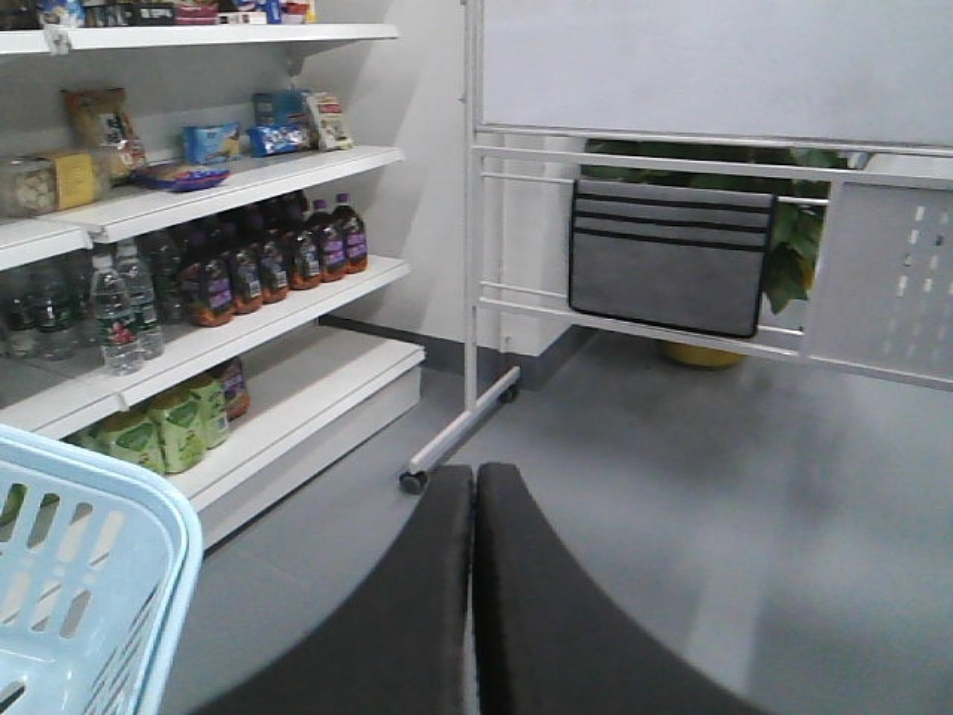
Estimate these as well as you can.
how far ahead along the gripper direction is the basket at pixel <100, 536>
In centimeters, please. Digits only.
23.6
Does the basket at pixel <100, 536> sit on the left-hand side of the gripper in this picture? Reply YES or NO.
YES
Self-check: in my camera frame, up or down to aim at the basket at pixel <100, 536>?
down
